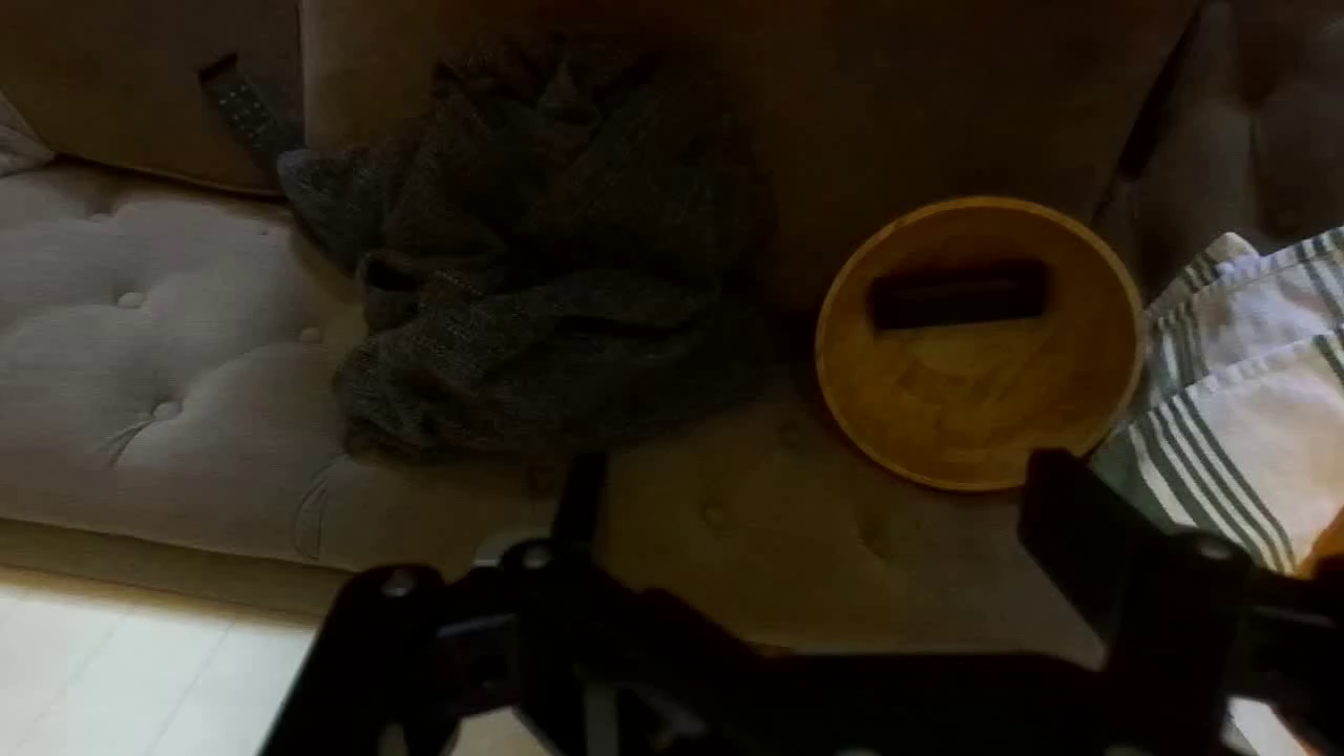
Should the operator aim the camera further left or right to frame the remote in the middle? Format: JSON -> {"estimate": "right"}
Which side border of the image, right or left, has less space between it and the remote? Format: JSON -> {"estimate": "right"}
